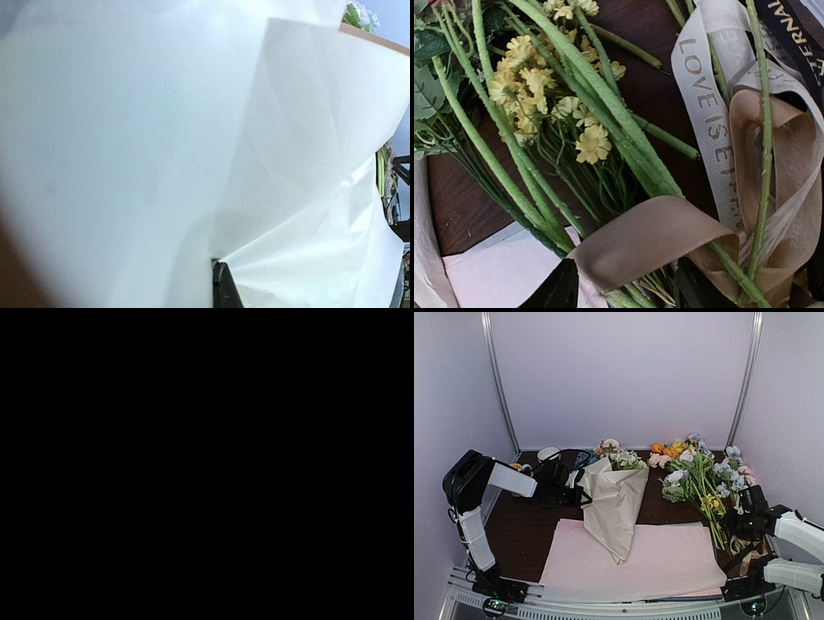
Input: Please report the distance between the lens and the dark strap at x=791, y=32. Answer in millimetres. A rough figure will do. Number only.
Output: 79
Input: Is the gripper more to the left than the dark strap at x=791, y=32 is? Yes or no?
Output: yes
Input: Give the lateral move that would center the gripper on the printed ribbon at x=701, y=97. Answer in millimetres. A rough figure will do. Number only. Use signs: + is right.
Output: 39
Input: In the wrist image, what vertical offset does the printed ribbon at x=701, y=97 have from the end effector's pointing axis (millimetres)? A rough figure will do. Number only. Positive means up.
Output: 71
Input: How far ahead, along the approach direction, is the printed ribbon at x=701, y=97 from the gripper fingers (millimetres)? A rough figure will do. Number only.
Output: 44
